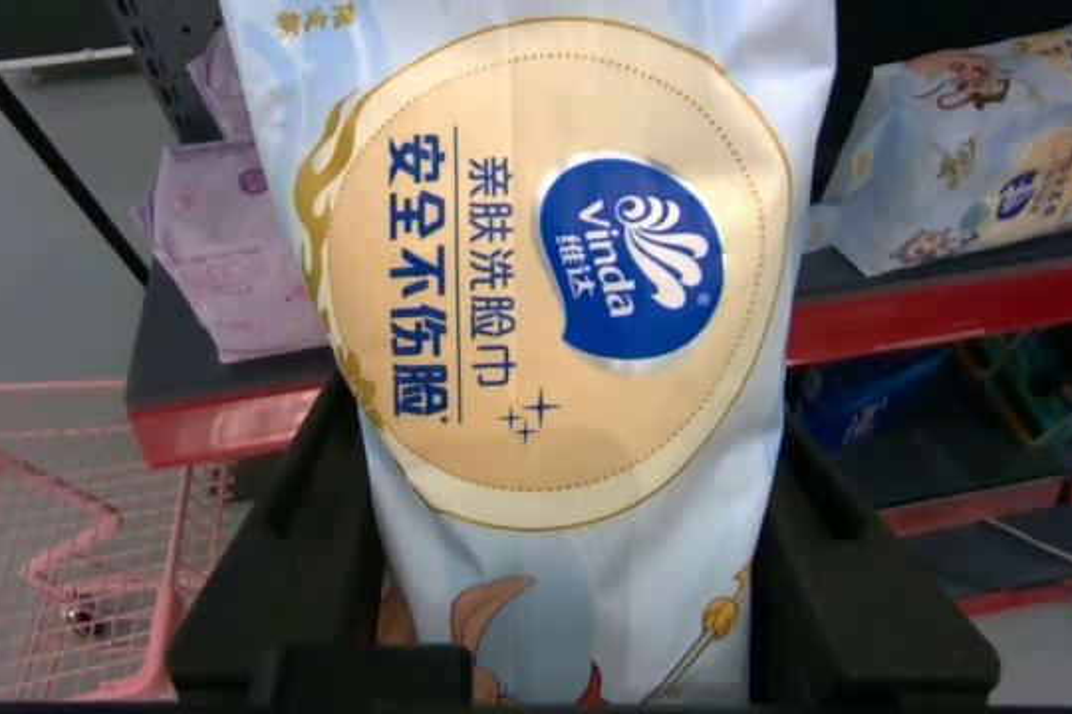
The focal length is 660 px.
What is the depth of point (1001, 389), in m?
0.802
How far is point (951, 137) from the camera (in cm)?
34.0
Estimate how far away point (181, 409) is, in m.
0.375
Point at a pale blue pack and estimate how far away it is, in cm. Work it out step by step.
Location: (983, 155)
Edges: (955, 50), (999, 245)
Size in pixels = sqrt((999 - 955)^2 + (245 - 50)^2) = 200 px
Physical size: about 11.2 cm
Depth = focal length * physical size / size in pixels = 660 * 11.2 / 200 = 37.0 cm
